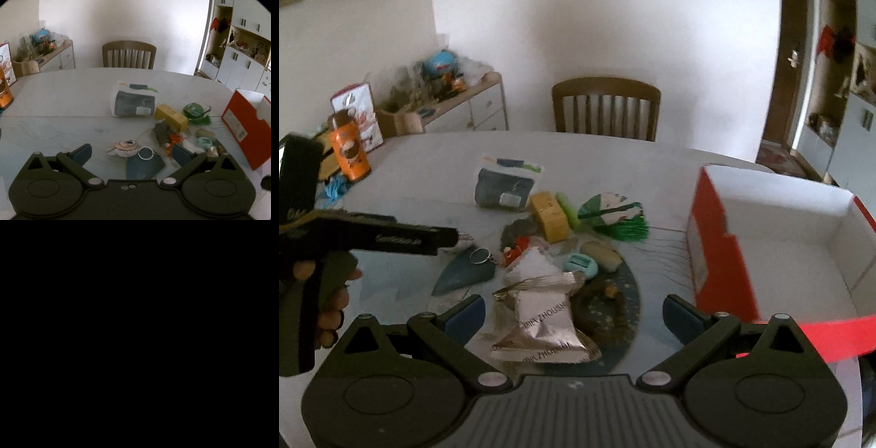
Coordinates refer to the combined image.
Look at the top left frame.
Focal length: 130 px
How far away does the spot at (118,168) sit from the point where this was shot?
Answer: Roughly 19.6 cm.
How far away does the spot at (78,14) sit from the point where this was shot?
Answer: Roughly 67.2 cm.
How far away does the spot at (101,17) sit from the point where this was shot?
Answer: Roughly 75.0 cm.
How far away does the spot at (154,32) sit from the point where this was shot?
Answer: Roughly 95.0 cm.
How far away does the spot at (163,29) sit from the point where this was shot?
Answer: Roughly 93.2 cm.
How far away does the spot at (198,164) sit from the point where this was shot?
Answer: Roughly 7.1 cm.
